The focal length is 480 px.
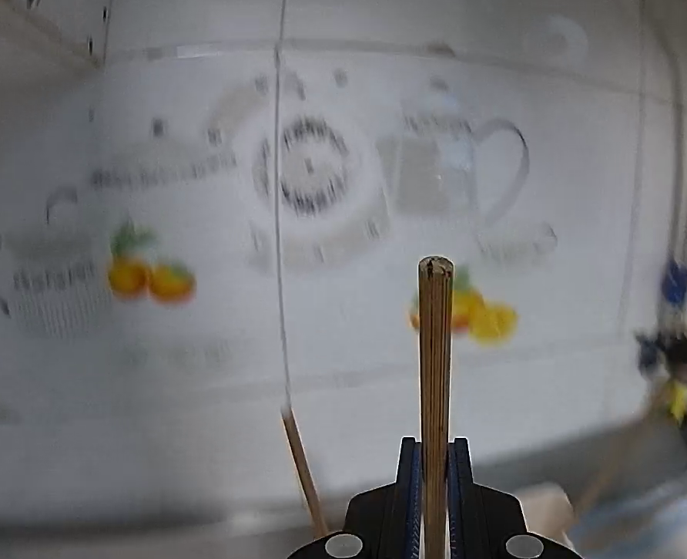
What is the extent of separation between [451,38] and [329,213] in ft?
0.529

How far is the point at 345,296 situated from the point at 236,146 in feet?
0.441

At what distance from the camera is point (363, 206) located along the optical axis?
339 millimetres

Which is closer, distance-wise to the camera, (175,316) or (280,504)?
(175,316)

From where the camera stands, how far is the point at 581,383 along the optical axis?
42.8cm

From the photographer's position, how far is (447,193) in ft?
1.147

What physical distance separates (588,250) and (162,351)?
36.8cm

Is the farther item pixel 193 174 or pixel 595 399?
pixel 595 399

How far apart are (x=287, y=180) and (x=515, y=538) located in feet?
0.937

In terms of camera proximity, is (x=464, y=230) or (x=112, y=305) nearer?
(x=112, y=305)

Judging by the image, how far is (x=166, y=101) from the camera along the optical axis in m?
0.291

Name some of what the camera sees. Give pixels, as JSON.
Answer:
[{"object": "wooden chopstick", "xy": [436, 389]}]

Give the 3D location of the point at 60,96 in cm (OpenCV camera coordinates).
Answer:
(-20.2, -12.9, 27.0)

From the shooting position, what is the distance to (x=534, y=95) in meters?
0.344

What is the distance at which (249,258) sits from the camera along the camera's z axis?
33.0cm

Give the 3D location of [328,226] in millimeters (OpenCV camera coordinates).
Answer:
(-11, -38, 337)

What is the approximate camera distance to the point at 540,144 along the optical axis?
1.167 ft

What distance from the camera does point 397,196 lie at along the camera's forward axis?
34.2cm
